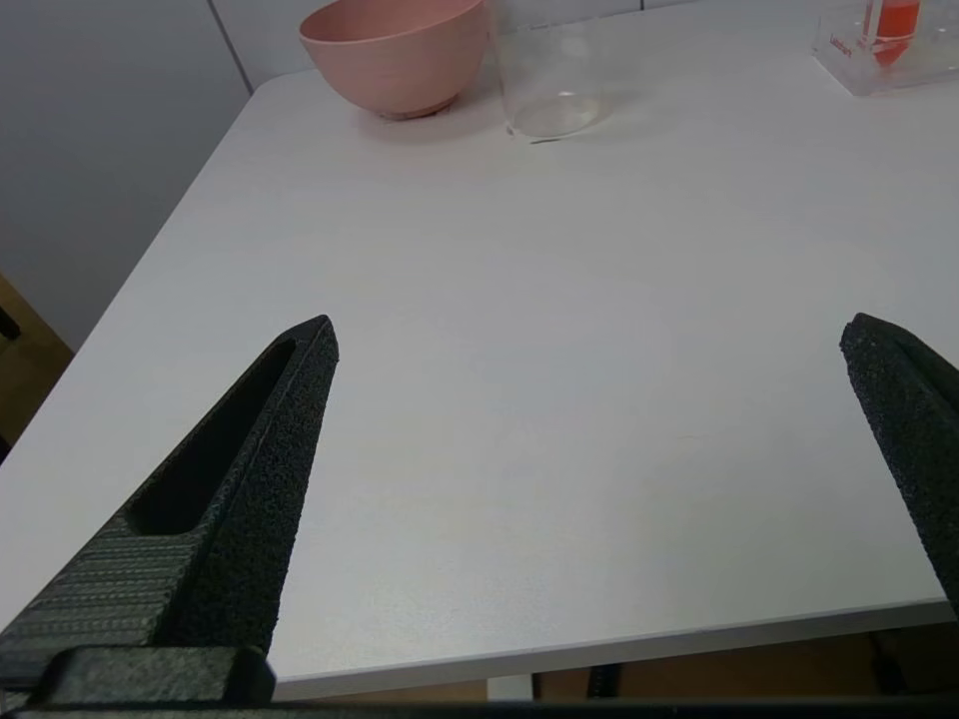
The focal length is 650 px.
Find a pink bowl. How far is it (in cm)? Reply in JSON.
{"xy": [396, 48], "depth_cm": 44.6}
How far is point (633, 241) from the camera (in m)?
0.35
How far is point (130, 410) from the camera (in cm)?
32.3
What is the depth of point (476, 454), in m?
0.27
